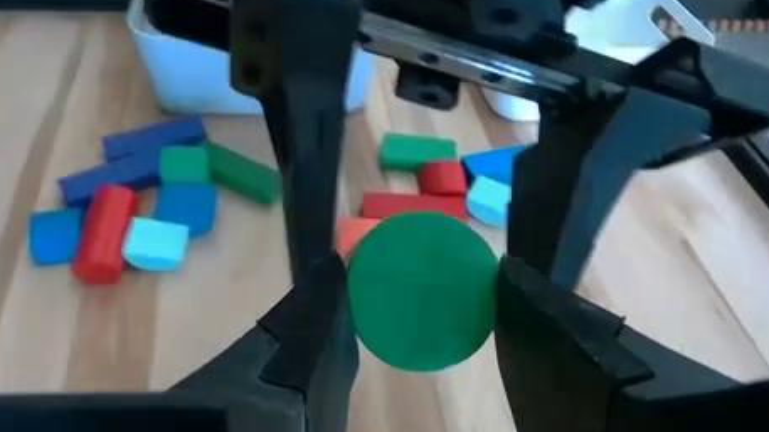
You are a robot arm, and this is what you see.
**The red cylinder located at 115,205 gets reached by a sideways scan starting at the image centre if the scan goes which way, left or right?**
left

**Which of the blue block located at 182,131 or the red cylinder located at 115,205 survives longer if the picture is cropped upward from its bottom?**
the blue block

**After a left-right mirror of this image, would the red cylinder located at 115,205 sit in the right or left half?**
right

